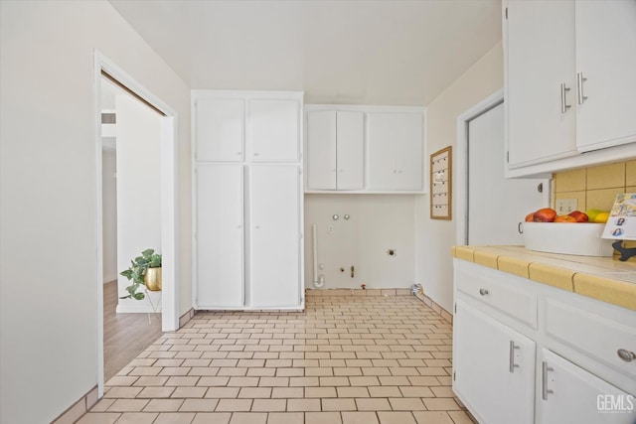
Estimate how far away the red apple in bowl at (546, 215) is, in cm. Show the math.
Opposite edges: (533, 215), (556, 214)
Physical size: about 11.9 cm
Apparent size = sqrt((556 - 533)^2 + (215 - 214)^2) = 23 px
Focal length: about 330 px
Distance from the camera = focal length * physical size / apparent size = 330 * 11.9 / 23 = 170.7 cm
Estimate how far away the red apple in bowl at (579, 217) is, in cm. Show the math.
Opposite edges: (568, 215), (588, 215)
Physical size: about 9.3 cm
Apparent size = 588 - 568 = 20 px
Distance from the camera = focal length * physical size / apparent size = 330 * 9.3 / 20 = 153.5 cm
